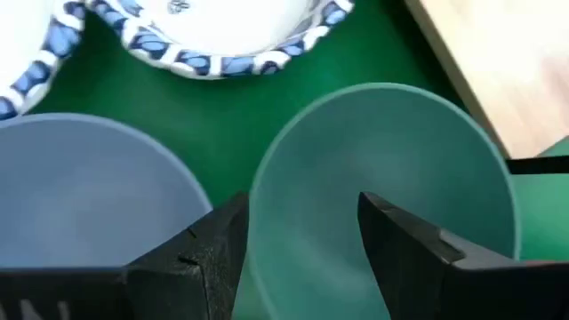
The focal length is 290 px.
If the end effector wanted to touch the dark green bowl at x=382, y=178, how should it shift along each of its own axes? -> right 2.3 inches, down 1.0 inches, forward 3.4 inches
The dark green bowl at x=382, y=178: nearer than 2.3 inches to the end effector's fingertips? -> nope
